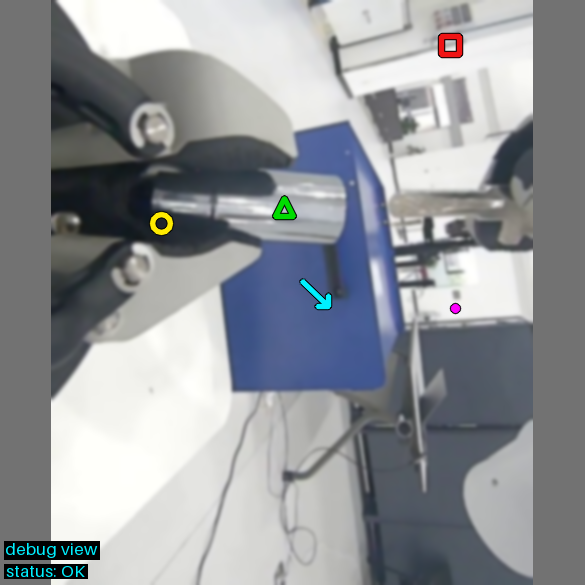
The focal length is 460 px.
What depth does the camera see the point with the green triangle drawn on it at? Looks like 0.13 m.
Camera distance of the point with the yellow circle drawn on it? 0.11 m.
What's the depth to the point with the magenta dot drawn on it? Looks like 6.92 m.
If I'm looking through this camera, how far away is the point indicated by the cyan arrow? It's roughly 0.71 m from the lens.
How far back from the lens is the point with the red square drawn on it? The point with the red square drawn on it sits about 5.53 m away.
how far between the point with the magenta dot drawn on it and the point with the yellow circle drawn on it Straight line: 7.22 m.
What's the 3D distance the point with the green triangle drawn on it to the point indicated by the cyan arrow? The distance is about 0.58 m.
